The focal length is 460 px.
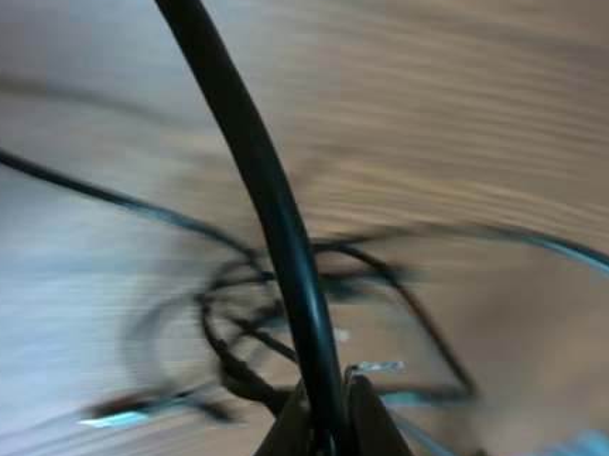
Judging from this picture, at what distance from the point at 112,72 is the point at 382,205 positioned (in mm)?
173

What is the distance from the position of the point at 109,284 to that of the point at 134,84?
0.334 ft

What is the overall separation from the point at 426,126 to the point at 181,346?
202 millimetres

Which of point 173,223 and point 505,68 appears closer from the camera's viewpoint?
point 173,223

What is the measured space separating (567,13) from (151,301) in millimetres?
319

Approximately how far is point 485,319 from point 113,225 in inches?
13.54

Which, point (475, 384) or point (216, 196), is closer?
point (216, 196)

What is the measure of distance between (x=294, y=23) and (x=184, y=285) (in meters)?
0.149

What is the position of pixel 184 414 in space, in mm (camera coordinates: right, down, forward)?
(-79, 123, 308)

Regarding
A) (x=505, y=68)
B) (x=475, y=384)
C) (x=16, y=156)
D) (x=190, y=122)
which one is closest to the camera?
(x=16, y=156)

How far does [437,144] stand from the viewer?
0.296 metres

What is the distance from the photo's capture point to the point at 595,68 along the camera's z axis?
331 mm

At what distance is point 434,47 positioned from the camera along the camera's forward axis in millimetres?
260

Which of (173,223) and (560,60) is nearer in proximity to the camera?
(173,223)

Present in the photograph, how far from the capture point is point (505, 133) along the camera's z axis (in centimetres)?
32.0

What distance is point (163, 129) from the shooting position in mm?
217

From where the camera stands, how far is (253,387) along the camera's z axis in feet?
1.069

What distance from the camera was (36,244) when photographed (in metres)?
0.216

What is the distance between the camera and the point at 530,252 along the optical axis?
1.340ft

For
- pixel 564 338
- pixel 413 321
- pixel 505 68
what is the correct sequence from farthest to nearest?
pixel 564 338 → pixel 413 321 → pixel 505 68

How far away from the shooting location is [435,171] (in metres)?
0.307

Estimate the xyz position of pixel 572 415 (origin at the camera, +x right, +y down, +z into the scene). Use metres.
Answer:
(0.426, 0.299, 0.689)

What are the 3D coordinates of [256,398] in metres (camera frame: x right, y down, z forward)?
(-0.034, 0.123, 0.332)
